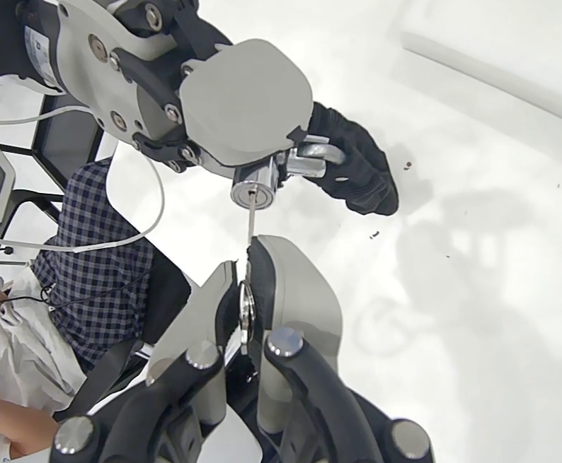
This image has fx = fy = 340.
how far away is point x=164, y=225 from point x=385, y=103
Give it in millimeters. 378 millimeters
Of the two, point x=164, y=225 and point x=302, y=205, which one is farther back? point x=164, y=225
Which is at a greater distance from the camera, point x=453, y=297 or point x=313, y=72? point x=313, y=72
